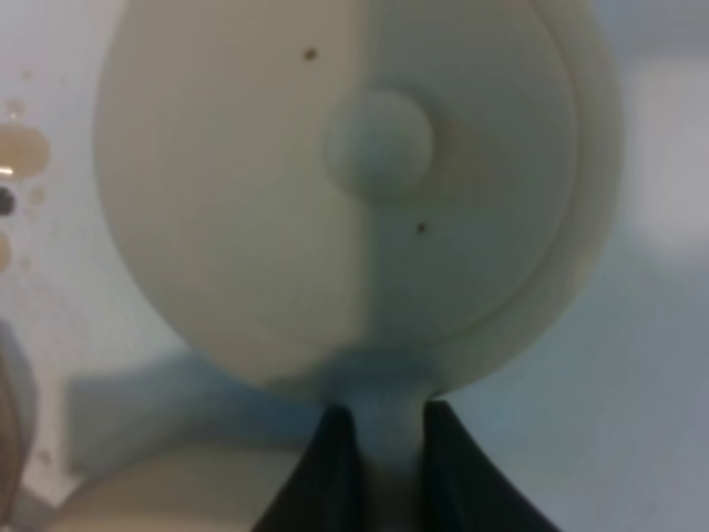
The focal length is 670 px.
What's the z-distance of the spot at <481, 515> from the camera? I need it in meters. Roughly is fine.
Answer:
~0.08 m
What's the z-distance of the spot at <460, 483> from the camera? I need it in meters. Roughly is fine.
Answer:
~0.09 m
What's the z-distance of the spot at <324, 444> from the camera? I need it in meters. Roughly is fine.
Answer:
~0.10 m
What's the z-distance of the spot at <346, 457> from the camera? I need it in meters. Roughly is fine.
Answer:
~0.10 m
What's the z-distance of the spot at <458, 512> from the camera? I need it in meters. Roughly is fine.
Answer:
~0.08 m
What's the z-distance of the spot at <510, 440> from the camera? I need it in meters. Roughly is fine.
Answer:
~0.16 m
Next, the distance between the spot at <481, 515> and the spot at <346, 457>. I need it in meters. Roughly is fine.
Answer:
~0.02 m
